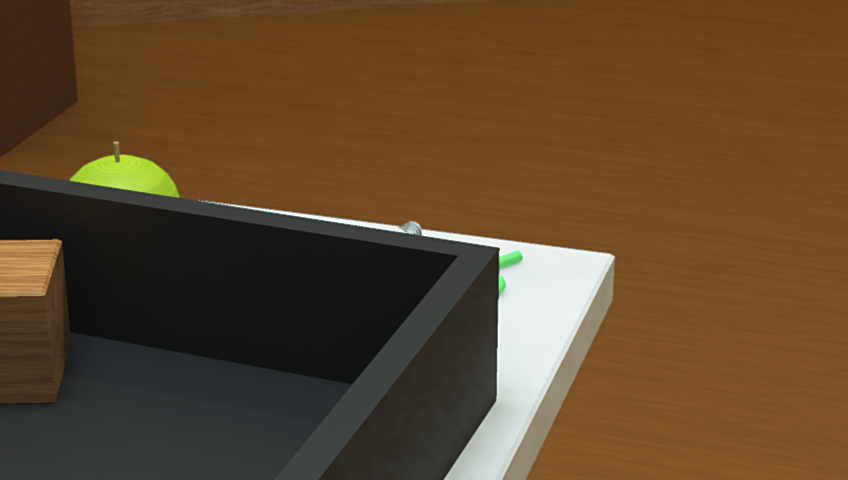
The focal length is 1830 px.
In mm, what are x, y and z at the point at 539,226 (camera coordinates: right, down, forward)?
(202, -24, 3194)

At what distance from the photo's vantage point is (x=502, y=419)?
79.7cm

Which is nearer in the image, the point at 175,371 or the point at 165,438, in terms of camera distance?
the point at 165,438

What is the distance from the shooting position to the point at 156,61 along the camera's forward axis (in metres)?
3.98

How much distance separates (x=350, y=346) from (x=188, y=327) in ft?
0.26

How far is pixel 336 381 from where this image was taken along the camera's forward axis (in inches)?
32.34

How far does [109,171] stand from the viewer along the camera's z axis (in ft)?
2.98

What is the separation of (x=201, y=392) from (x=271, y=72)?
3.14 metres

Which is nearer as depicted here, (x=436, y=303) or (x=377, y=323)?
(x=436, y=303)

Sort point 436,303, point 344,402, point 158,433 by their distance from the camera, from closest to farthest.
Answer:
point 344,402 → point 436,303 → point 158,433

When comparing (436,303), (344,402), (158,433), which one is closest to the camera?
(344,402)

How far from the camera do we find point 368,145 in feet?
11.60

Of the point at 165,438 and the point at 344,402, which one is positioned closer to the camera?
the point at 344,402

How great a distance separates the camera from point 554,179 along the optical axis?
11.105 ft

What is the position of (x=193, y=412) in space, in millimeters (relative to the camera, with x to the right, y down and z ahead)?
(-100, 75, 796)

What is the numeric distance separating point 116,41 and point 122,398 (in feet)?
11.09

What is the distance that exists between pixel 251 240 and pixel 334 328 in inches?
2.10

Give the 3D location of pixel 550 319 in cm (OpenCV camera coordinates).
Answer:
(6.1, 3.8, 88.3)

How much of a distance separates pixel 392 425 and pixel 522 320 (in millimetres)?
213

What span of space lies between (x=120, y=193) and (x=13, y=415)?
11.2 centimetres

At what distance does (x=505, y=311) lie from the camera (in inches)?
35.07

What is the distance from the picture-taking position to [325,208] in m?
3.26

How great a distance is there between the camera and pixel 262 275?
81.2 centimetres
